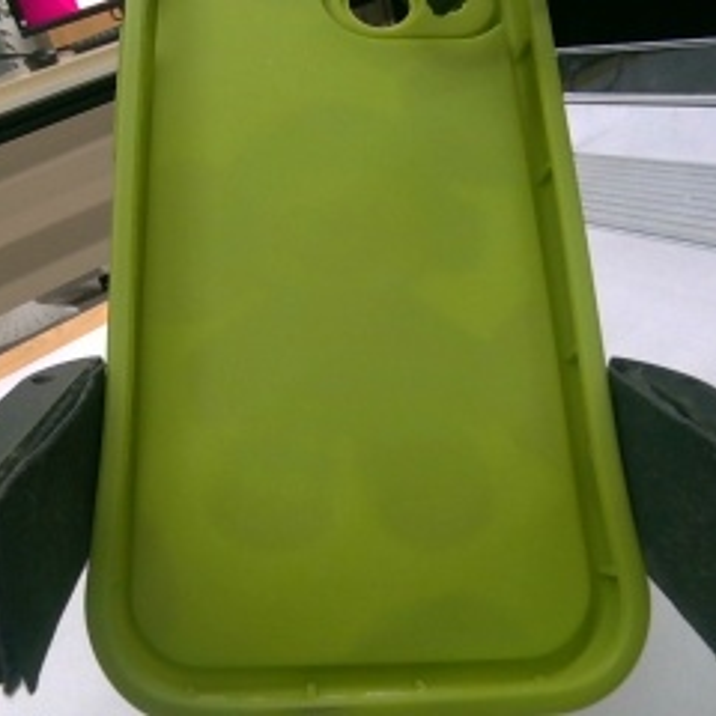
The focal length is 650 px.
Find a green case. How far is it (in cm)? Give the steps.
Position in the image: (365, 556)
Opposite edges: (111, 358), (604, 358)
Span in pixels = 604 - 111 = 493 px
Actual span ≈ 7.0 cm
Distance = focal length * actual span / span in pixels = 650 * 7.0 / 493 = 9.2 cm
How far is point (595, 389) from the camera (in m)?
0.091
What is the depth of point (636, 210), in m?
0.368
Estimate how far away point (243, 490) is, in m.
0.094
